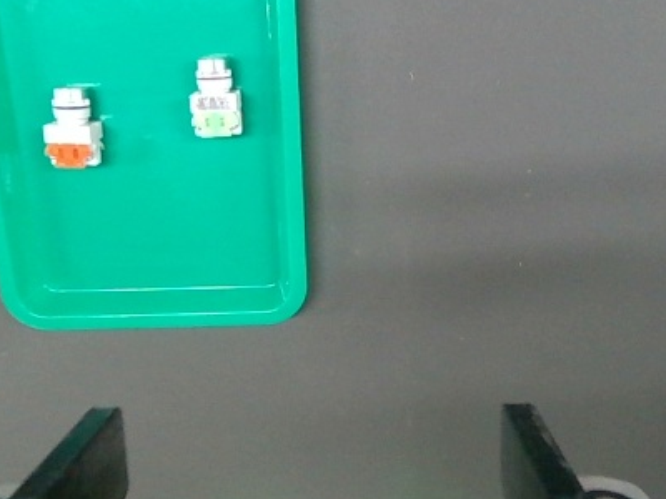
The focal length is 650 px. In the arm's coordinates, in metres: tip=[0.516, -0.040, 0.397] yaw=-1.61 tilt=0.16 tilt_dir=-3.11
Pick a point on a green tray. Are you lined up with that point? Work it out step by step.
Green tray: pixel (172, 235)
Going straight down, the gripper lands at: (338, 161)
Offset right in the picture ~ -0.149 m
Offset up in the picture ~ -0.062 m
Picture right, in the arm's axes = (cos(yaw), sin(yaw)) = (cos(-1.61), sin(-1.61)) = (-0.039, -0.999)
Picture up, in the arm's axes = (-sin(yaw), cos(yaw)) = (0.999, -0.039)
Move = offset right * picture right + offset up * picture up = -0.149 * (-0.039, -0.999) + (-0.062) * (0.999, -0.039) = (-0.056, 0.151) m
Target = tip + move = (0.516, -0.040) + (-0.056, 0.151) = (0.460, 0.111) m
Distance to move = sqrt((-0.056)**2 + 0.151**2) = 0.161 m
Lined up (within 0.02 m)? 0.161 >= 0.02, so no
